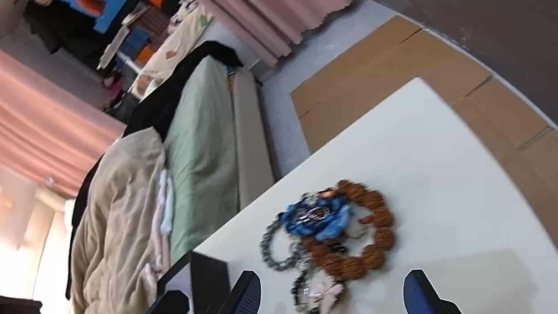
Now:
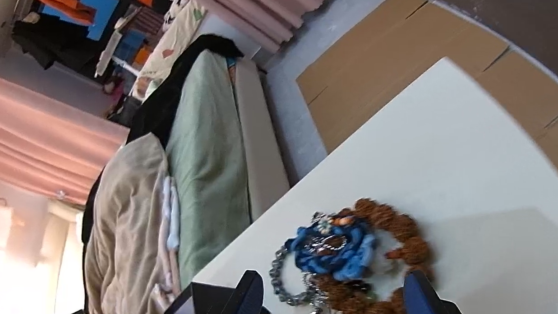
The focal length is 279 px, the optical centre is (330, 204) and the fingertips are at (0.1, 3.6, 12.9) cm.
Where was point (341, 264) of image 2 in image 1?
[322, 226]
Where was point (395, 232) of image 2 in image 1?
[367, 202]
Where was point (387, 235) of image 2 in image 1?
[361, 207]
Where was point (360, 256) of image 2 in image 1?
[338, 219]
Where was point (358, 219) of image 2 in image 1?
[339, 194]
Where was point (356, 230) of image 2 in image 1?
[336, 200]
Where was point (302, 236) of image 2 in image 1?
[291, 210]
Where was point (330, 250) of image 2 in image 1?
[315, 219]
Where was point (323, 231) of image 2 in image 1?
[310, 203]
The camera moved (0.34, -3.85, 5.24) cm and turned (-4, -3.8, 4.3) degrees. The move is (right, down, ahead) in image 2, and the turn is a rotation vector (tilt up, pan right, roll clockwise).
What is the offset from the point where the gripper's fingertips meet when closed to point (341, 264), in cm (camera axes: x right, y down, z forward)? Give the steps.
Match in image 1: (322, 226)
Lens distortion: small
Corrected for the turn = (322, 226) rotated by (4, 3.8, -4.3) degrees = (341, 206)
Shift in y = 206 - 264 = -58 px
Pixels from centre = 206 - 204 = 2 px
Depth = (focal length * move down - pixels from centre * move ahead) / shift = (279 * (-3.85) - 2 * 5.24) / (-58) = (-1074.15 - 10.48) / (-58) = -1084.63 / (-58) = 18.7 cm
Right of the camera = (x - centre x) * depth / focal length = (341 - 330) * 18.7 / 279 = 0.7 cm
Down from the camera = (y - centre y) * depth / focal length = (264 - 204) * 18.7 / 279 = 4.0 cm
Offset = (right, down, depth) - fingertips = (0.7, 4.0, 18.7) - (0.1, 3.6, 12.9) = (0.6, 0.4, 5.8) cm
Between the fingers? no
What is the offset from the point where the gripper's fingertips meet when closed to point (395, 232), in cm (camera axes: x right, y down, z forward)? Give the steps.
Match in image 1: (367, 202)
Lens distortion: small
Corrected for the turn = (367, 202) rotated by (4, 3.8, -4.3) degrees = (385, 179)
Shift in y = 179 - 232 = -53 px
Pixels from centre = 179 - 204 = -25 px
Depth = (focal length * move down - pixels from centre * move ahead) / shift = (279 * (-3.85) - (-25) * 5.24) / (-53) = (-1074.15 - (-131)) / (-53) = -943.15 / (-53) = 17.8 cm
Right of the camera ~ 4.3 cm
Down from the camera ~ 1.8 cm
Offset = (right, down, depth) - fingertips = (4.3, 1.8, 17.8) - (0.1, 3.6, 12.9) = (4.2, -1.8, 4.9) cm
Between the fingers? no
